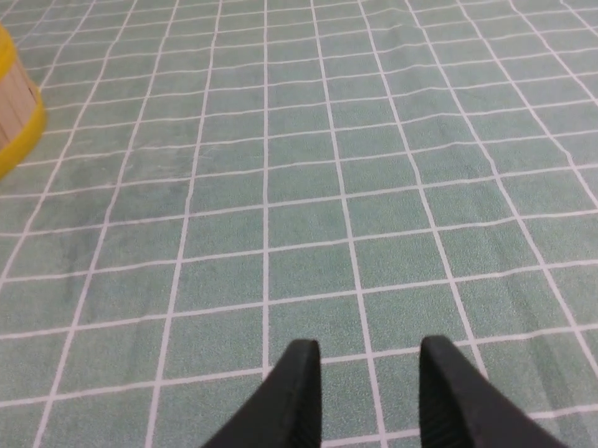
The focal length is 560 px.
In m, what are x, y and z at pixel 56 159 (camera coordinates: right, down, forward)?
(-0.171, -0.046, 0.419)

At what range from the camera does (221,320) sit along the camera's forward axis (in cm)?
28.7

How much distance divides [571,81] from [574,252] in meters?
0.193

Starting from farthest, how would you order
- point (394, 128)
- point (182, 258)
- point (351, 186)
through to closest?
point (394, 128)
point (351, 186)
point (182, 258)

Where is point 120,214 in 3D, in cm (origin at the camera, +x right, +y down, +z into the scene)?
(-11.0, -0.5, 36.2)

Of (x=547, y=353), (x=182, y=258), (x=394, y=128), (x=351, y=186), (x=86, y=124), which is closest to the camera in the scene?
(x=547, y=353)

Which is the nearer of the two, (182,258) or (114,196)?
(182,258)

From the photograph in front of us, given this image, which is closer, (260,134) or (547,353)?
(547,353)

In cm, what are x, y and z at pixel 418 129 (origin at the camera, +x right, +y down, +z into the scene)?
(8.4, -6.7, 39.6)

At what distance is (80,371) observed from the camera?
274mm

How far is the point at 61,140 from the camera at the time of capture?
17.21 inches

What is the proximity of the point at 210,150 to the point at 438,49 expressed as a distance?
0.735 feet

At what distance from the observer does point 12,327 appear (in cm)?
30.1

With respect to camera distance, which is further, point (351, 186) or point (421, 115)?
point (421, 115)

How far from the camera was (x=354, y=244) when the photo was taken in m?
0.315

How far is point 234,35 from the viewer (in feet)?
1.811

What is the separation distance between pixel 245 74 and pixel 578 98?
266 mm

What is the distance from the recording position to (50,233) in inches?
13.99

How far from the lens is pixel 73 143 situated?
1.422ft

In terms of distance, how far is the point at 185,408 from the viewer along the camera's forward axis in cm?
25.1

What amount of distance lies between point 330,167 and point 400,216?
2.72 inches

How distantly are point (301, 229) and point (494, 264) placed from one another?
0.111 metres

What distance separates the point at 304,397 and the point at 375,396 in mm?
159
